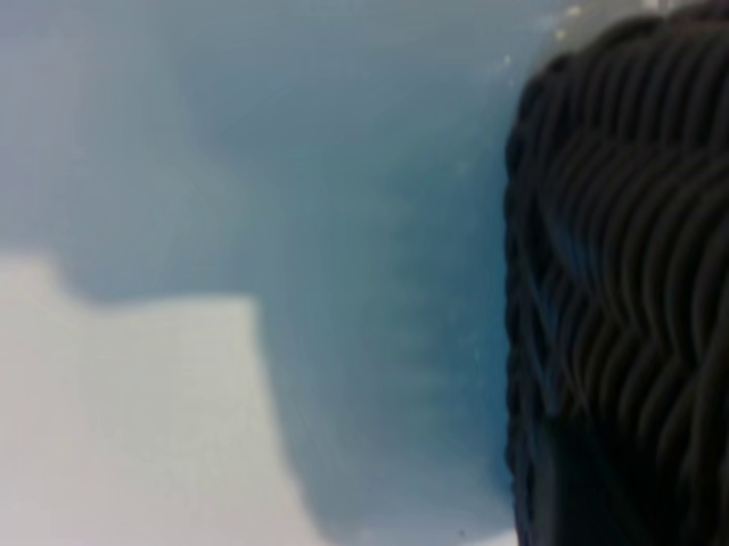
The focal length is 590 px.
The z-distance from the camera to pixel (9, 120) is 115mm.
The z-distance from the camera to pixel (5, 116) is 115mm.
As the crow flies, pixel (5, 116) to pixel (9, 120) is 1mm.
